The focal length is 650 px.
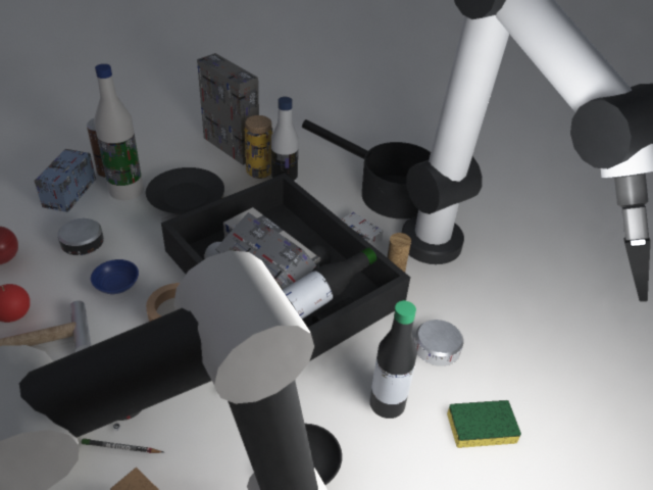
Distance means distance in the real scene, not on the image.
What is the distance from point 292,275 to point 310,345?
2.033ft

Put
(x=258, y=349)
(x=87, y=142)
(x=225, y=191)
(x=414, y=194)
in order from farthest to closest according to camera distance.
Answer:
(x=87, y=142) → (x=225, y=191) → (x=414, y=194) → (x=258, y=349)

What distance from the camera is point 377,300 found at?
3.835 feet

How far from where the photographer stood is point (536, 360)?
3.815 ft

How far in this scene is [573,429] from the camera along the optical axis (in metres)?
1.06

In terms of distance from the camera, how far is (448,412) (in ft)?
3.47

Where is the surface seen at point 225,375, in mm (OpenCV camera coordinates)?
(-75, 97, 486)

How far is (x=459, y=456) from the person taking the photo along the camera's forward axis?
1012mm

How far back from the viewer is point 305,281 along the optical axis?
1.12 metres

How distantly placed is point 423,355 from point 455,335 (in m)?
0.07

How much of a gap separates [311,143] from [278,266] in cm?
61.3

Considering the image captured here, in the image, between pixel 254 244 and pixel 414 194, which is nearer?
pixel 254 244

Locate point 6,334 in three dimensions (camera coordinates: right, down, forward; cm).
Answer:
(-56.6, 15.8, 114.8)

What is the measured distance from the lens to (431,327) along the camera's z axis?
1.16m

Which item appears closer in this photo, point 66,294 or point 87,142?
point 66,294

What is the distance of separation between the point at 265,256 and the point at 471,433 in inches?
17.80

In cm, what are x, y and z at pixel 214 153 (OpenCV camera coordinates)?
(-27.6, -22.6, 160.3)

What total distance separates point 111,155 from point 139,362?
0.96 metres

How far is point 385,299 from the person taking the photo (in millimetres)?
1186

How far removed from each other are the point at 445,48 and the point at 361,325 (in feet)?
4.17

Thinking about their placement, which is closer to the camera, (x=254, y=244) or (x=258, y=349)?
(x=258, y=349)

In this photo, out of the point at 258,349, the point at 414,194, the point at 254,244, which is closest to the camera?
the point at 258,349

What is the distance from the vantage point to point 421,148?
1496 millimetres
